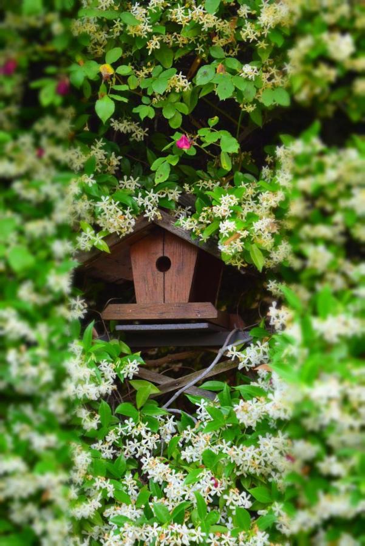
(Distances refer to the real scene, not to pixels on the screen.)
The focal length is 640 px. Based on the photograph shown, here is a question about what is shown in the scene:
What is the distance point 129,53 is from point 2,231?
1620mm

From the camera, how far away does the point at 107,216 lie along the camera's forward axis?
219 cm

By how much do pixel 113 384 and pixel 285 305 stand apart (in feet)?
2.68

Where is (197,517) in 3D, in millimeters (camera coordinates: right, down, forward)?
(48, 811, 2111)

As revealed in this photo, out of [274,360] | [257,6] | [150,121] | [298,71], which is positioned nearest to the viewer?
[298,71]

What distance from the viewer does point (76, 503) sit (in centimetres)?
205

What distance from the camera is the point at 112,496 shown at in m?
2.18

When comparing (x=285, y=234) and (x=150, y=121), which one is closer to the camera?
(x=285, y=234)

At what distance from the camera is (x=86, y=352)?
211cm

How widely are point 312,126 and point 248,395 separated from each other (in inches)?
53.2

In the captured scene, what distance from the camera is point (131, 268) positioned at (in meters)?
2.55

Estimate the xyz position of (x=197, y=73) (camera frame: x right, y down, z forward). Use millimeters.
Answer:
(52, -713, 2273)

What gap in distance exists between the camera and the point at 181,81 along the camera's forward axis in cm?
226

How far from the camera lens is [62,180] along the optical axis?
3.12 ft

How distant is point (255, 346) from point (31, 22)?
151cm

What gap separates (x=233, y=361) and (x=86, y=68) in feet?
3.80

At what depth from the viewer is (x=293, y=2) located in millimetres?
1056

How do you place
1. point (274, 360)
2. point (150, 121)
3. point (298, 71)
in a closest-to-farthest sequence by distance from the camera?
1. point (298, 71)
2. point (274, 360)
3. point (150, 121)

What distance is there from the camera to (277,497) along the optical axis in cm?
201

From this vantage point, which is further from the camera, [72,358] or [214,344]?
[214,344]

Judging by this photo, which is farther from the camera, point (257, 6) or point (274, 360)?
point (257, 6)

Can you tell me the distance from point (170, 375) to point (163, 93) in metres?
1.20

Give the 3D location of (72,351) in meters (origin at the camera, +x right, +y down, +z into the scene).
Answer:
(-0.35, 0.25, 2.05)
